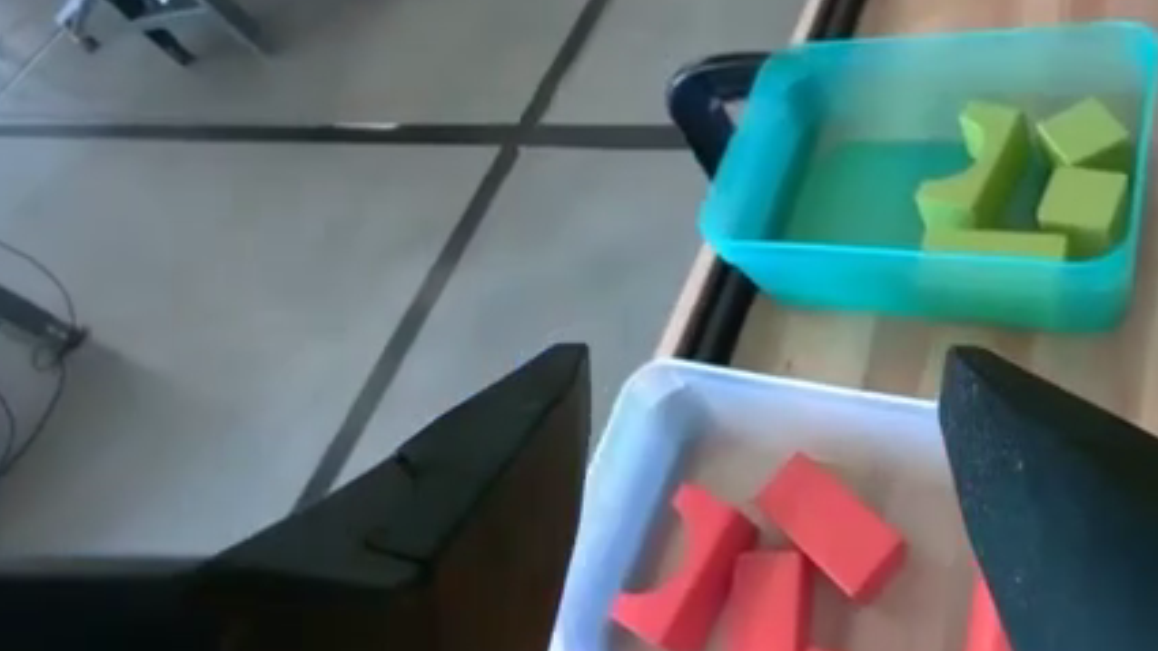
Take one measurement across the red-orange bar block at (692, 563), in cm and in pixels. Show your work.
True size ≈ 5.9 cm
Edges: (650, 640), (726, 505)
Size in the image = sqrt((726 - 650)^2 + (640 - 505)^2) = 155 px
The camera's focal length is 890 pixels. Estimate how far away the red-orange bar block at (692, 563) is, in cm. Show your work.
Distance = focal length * true size / size in the image = 890 * 5.9 / 155 = 33.9 cm
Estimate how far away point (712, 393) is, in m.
0.38
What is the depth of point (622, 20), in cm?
230.8
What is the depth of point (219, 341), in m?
2.22
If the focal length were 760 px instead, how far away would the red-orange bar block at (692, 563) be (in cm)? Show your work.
Distance = focal length * true size / size in the image = 760 * 5.9 / 155 = 28.9 cm
